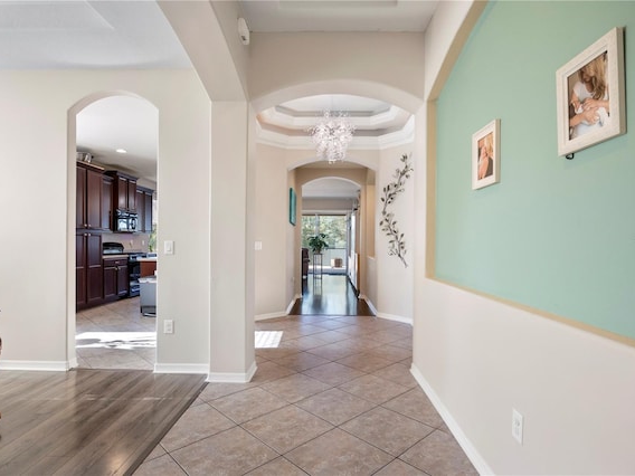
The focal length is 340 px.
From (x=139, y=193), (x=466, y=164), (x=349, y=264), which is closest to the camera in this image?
(x=466, y=164)

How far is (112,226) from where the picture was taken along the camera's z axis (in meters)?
6.73

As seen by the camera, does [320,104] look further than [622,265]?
Yes

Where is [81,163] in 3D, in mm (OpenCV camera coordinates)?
(-4047, -1274, 5746)

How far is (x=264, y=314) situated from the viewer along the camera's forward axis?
5.10 meters

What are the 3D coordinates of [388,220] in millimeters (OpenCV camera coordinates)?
(1096, -269, 5222)

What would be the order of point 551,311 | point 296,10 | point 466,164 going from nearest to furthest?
point 551,311 → point 466,164 → point 296,10

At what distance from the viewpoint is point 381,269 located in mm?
5390

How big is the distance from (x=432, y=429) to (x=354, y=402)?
56 cm

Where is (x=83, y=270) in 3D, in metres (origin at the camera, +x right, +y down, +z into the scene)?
(-4.04, 0.57, 5.79)

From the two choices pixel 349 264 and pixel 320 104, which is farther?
pixel 349 264

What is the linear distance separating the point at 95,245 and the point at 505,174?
6.71 metres

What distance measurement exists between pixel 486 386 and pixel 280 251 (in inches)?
155

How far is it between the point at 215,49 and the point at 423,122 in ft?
5.68

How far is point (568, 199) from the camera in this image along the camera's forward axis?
1231 mm

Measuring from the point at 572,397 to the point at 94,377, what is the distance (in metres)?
3.36

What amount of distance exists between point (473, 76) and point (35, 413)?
357 centimetres

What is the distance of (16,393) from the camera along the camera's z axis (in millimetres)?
2551

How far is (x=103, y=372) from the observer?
2.99m

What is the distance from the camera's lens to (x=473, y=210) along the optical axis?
203 cm

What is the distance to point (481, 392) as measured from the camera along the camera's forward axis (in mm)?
1725

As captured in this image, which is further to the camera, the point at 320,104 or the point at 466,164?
the point at 320,104

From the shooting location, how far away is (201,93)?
3.05 metres
